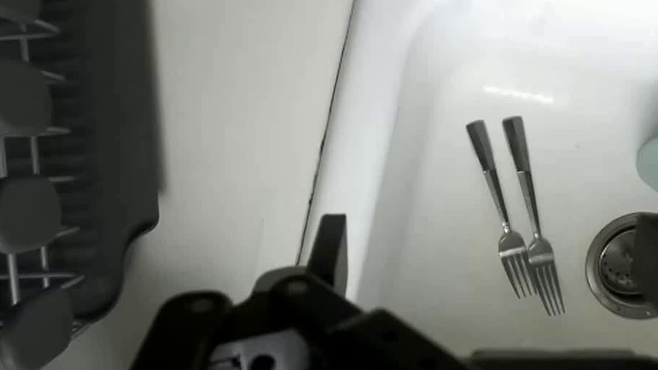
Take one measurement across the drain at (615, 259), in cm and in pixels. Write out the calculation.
True size ≈ 10.0 cm
Opposite edges: (610, 223), (625, 316)
Size in the image = √((625 - 610)² + (316 - 223)²) = 94 px
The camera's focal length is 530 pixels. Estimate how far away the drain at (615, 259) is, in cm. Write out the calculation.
Depth = focal length · true size / size in the image = 530 · 10.0 / 94 = 56.4 cm
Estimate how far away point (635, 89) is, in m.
0.536
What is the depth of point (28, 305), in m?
0.268
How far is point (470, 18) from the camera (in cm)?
36.7
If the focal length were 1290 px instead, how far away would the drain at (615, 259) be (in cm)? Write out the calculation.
Depth = focal length · true size / size in the image = 1290 · 10.0 / 94 = 137.2 cm
